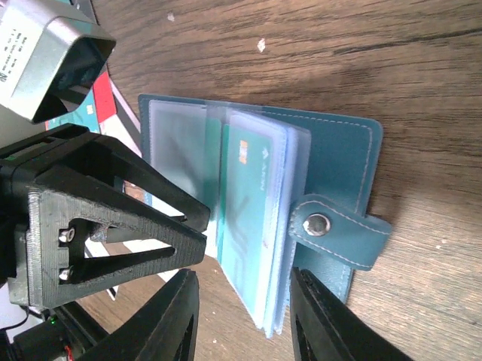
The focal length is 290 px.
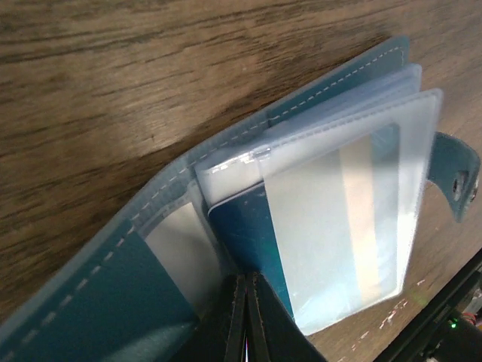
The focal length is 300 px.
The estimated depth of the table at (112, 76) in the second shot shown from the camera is 5.3 centimeters.
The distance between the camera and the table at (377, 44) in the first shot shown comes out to 11.4 centimeters.
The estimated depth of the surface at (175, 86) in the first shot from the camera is 19.6 centimeters.
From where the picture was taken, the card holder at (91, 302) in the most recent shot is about 6.4 centimeters away.
